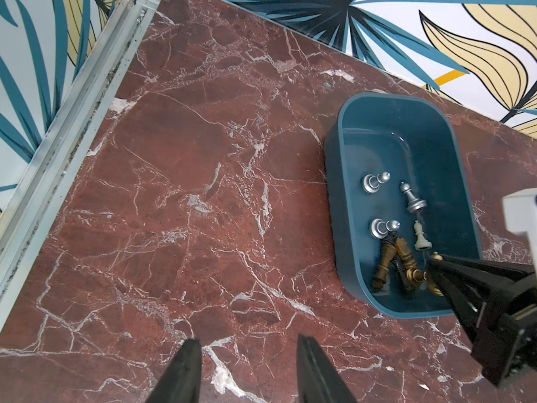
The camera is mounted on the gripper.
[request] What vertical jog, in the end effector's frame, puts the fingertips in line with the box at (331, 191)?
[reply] down by 0.057 m
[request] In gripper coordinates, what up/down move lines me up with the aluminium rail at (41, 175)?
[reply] down by 0.036 m
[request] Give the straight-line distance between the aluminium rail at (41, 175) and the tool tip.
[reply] 0.349 m
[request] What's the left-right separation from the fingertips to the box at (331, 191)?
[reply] right by 0.105 m
